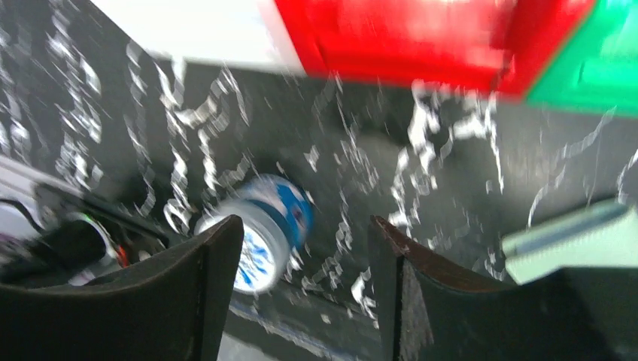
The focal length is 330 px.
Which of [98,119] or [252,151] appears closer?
[252,151]

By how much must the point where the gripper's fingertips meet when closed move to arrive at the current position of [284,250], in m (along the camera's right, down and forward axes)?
(-0.017, 0.029, 0.082)

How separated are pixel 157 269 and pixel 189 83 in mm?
222

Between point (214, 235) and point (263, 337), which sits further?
point (263, 337)

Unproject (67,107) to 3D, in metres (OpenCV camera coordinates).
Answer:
(-0.256, -0.077, 0.328)

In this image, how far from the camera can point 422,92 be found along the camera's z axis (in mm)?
211

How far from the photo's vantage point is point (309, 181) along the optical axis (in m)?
0.266

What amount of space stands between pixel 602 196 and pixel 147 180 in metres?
0.374

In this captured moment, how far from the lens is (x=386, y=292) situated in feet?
0.364

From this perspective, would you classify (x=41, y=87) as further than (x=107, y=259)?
No

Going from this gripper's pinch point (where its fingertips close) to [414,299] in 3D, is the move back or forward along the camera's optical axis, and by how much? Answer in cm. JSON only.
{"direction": "back", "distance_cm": 6.8}

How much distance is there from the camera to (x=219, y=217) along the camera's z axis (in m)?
0.223

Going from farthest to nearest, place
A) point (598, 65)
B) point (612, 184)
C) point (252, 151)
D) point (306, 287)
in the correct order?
point (306, 287) > point (252, 151) > point (612, 184) > point (598, 65)

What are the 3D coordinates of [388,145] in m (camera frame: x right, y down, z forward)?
(0.049, -0.027, 0.233)

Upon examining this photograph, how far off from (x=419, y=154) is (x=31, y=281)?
35.0cm

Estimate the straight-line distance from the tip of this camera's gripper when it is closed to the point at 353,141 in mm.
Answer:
108

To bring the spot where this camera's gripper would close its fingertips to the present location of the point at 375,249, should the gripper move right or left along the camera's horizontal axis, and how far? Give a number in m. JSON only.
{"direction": "right", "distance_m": 0.030}

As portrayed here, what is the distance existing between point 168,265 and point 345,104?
6.87 inches

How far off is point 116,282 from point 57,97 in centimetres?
35.4

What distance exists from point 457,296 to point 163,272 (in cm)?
6.7

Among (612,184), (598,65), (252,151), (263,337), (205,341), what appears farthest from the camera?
(263,337)

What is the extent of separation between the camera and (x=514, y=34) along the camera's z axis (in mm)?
145

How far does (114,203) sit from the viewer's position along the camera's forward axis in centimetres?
36.4

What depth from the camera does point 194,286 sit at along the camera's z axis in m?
0.092

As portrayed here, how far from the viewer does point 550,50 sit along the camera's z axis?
13.9 centimetres

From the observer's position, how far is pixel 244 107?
259 mm

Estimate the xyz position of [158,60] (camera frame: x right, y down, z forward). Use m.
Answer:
(-0.134, -0.103, 0.269)
